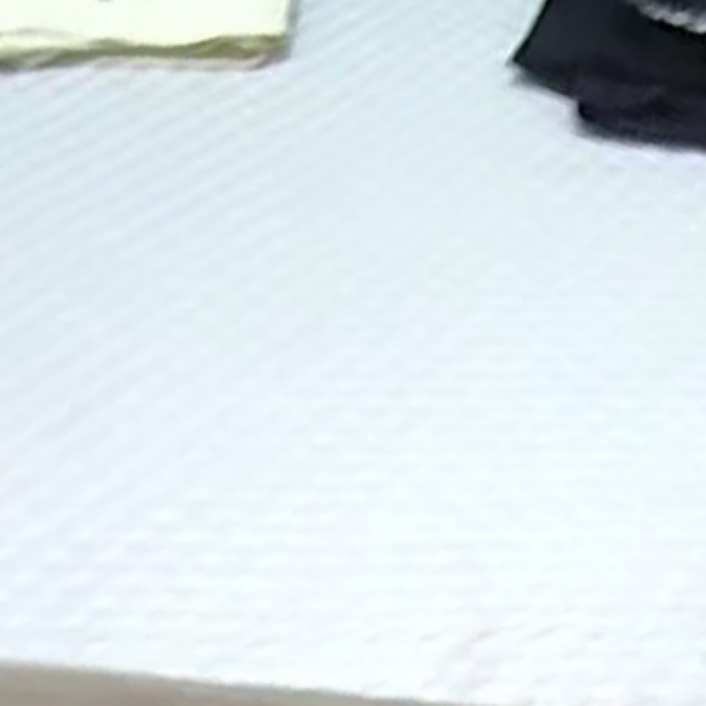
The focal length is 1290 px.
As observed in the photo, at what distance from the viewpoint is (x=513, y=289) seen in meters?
0.701

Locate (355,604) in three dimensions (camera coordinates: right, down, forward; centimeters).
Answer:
(0.1, 11.2, 57.1)

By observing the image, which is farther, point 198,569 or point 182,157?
point 182,157

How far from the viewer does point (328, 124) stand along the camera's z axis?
797mm

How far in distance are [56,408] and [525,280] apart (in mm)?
257

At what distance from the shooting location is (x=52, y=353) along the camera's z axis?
69.2cm

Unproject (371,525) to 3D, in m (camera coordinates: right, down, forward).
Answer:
(0.009, 0.080, 0.596)

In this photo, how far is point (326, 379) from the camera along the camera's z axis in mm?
657

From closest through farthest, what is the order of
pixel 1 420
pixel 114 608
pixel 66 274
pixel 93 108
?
pixel 114 608
pixel 1 420
pixel 66 274
pixel 93 108

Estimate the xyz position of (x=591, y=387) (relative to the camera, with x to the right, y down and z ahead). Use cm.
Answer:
(12.2, 1.8, 65.3)

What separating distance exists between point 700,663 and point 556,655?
0.061m

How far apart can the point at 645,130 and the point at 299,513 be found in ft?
1.089

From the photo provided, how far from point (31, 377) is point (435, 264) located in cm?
22.3

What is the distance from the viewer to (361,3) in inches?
34.53

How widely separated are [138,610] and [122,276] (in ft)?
0.716

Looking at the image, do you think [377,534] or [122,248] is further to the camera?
[122,248]

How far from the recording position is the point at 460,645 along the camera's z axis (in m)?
0.558

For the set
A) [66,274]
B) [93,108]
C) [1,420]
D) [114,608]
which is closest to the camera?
[114,608]

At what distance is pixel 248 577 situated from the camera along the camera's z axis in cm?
58.4

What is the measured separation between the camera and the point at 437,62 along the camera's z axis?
83.4 centimetres

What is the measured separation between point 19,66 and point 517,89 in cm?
31.9

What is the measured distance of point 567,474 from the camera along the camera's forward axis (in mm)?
616

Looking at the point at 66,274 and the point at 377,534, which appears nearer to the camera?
the point at 377,534
